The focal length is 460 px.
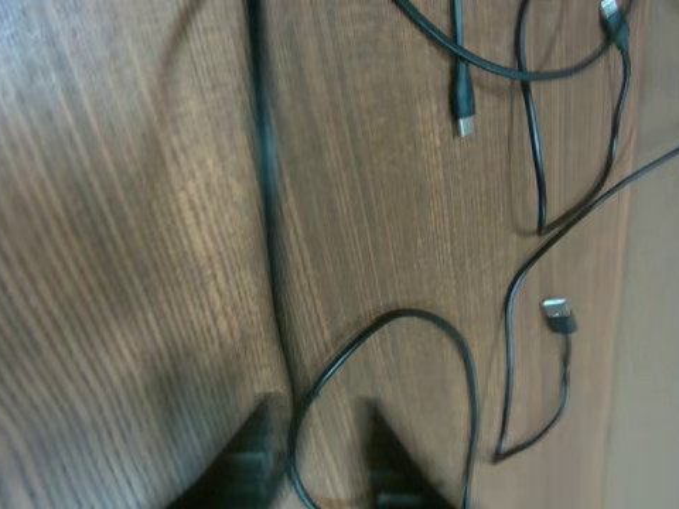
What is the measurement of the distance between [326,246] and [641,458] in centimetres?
39.1

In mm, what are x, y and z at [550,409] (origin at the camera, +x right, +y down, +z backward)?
(150, 110, -329)

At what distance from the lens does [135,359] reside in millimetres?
134

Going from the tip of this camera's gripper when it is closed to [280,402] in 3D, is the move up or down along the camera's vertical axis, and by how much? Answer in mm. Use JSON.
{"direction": "down", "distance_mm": 22}

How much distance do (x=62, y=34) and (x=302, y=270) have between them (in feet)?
0.32

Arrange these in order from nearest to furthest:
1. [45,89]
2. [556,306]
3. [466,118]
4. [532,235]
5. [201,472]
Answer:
[201,472] < [45,89] < [466,118] < [532,235] < [556,306]

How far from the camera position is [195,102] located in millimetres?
130

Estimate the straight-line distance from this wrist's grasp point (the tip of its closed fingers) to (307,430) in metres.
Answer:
0.10

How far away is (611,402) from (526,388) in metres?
0.16

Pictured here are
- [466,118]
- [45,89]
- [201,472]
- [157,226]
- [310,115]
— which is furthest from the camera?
[466,118]

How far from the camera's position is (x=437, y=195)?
0.20 meters

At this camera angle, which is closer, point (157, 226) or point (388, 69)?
point (157, 226)

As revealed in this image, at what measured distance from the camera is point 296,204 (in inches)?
6.27

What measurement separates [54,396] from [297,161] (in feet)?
0.33

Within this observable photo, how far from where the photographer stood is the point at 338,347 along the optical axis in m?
0.19

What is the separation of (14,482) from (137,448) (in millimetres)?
32

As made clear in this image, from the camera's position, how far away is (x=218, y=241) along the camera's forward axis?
5.64 inches

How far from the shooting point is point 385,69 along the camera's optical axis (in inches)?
6.76

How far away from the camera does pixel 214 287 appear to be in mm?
146

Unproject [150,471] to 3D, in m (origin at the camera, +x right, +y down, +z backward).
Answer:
(-0.061, 0.070, -0.144)

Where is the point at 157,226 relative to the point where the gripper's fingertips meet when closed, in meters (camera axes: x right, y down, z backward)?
(-0.048, -0.042, -0.035)

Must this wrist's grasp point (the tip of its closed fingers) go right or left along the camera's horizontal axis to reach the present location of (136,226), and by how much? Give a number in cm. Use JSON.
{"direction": "left", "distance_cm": 5.3}

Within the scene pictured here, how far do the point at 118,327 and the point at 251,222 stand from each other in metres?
0.05

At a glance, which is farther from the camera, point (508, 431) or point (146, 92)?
point (508, 431)

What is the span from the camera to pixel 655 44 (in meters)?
0.29

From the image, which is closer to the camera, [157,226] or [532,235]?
[157,226]

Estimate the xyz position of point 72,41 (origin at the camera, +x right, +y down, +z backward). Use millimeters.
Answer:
(-65, -52, -108)
